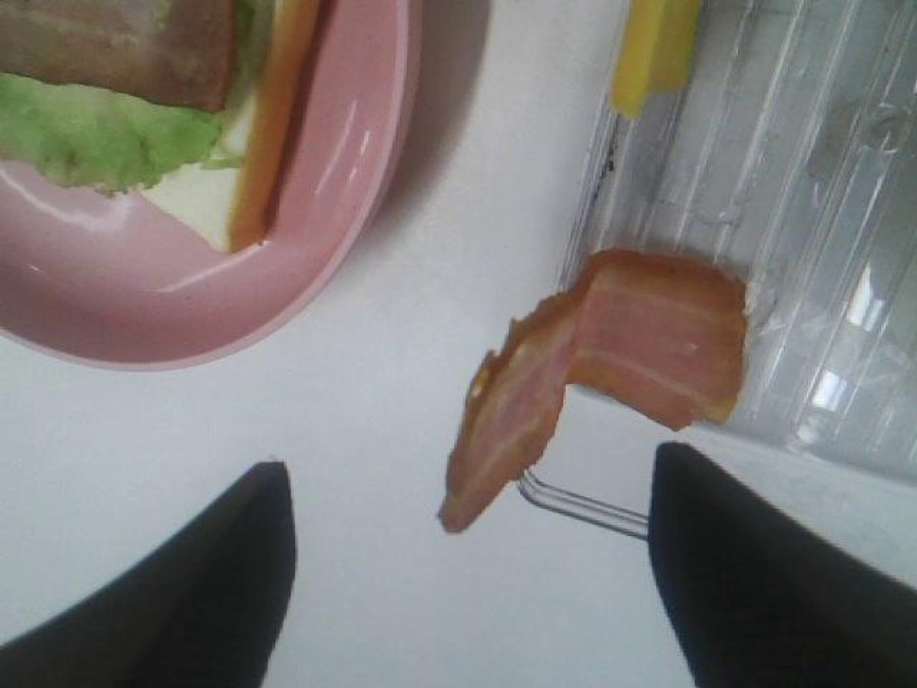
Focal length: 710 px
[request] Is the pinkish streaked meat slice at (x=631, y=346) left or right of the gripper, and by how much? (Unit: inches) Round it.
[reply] 2 inches right
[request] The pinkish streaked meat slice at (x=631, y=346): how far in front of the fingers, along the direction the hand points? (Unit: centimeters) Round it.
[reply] 8 centimeters
